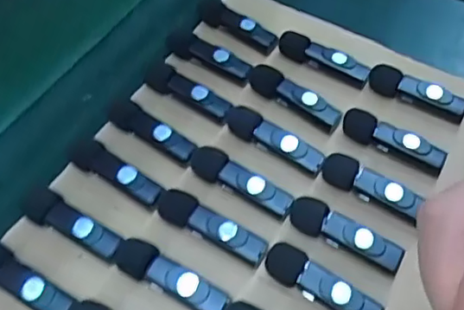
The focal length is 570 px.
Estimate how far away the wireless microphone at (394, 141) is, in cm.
35.0
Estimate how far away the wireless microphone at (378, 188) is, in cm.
32.9
